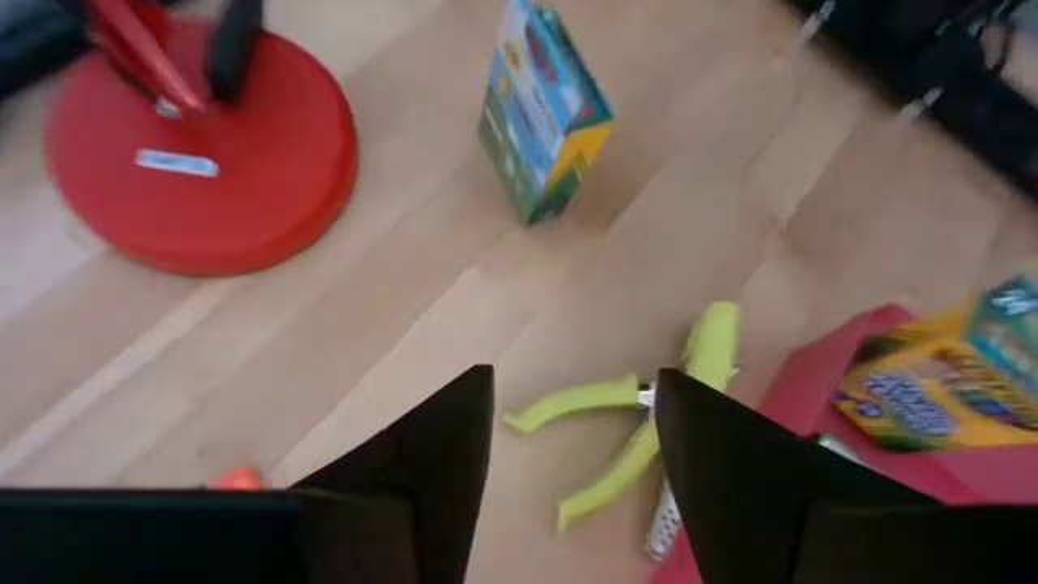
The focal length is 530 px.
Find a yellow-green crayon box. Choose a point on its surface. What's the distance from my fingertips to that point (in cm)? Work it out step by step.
Where the fingertips would meet: pixel (572, 389), depth ≈ 11.0 cm
Yellow-green crayon box: pixel (545, 122), depth ≈ 25.4 cm
Forward = object depth - fingertip depth = 25.4 - 11.0 = 14.4 cm
Right of the fingertips ≈ 0.0 cm
Down from the fingertips ≈ -10.4 cm
Distance = sqrt(forward^2 + right^2 + down^2) = sqrt(14.4^2 + 0.0^2 + (-10.4)^2) = 17.8 cm
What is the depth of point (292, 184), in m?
0.28
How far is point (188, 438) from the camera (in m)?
0.25
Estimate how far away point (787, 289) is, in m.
0.35
